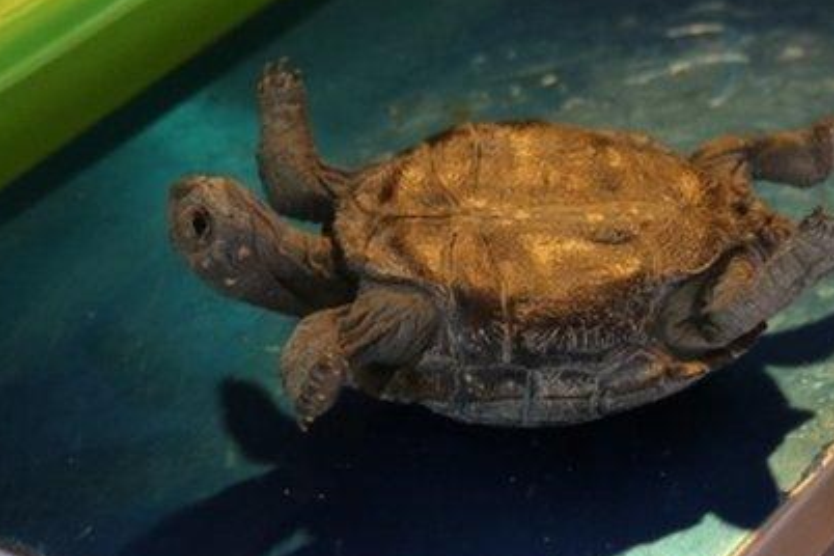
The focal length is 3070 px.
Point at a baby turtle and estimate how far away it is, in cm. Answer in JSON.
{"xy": [511, 262], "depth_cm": 44.9}
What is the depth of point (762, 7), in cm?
55.4
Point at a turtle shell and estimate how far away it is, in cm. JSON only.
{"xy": [546, 231], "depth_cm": 45.5}
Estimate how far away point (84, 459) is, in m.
0.466
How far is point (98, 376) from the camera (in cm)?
48.0
